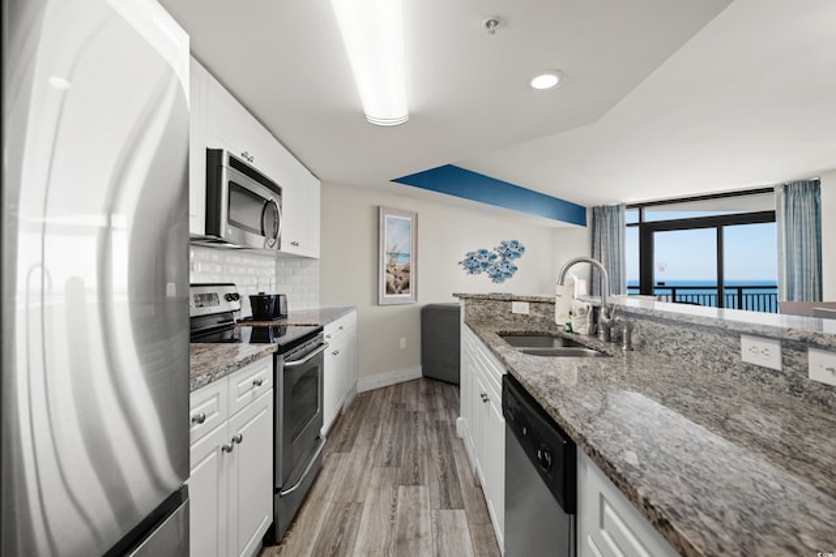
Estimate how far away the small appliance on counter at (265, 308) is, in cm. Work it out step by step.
Endpoints: (249, 306), (287, 306)
Physical size ≈ 26.5 cm
Apparent size = 287 - 249 = 38 px
Focal length ≈ 370 px
Depth = focal length × physical size / apparent size = 370 × 26.5 / 38 = 258.0 cm
